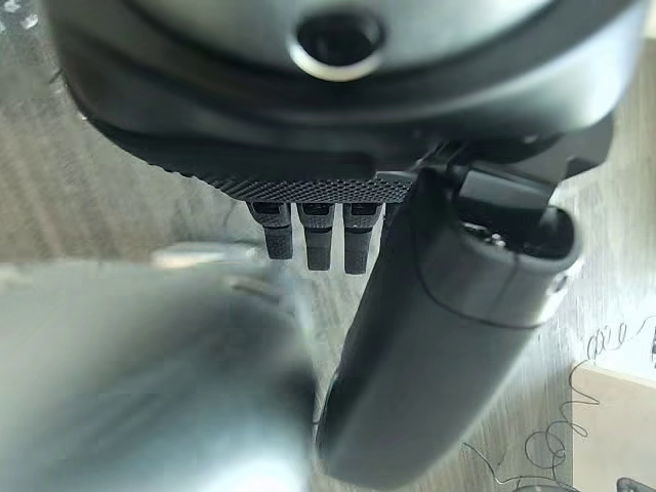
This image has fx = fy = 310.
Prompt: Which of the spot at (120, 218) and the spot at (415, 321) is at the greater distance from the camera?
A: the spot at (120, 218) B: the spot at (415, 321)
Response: A: the spot at (120, 218)

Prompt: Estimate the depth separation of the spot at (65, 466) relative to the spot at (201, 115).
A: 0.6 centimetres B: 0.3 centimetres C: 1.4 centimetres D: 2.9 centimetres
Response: D: 2.9 centimetres

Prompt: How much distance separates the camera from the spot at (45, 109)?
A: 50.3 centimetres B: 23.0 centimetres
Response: A: 50.3 centimetres

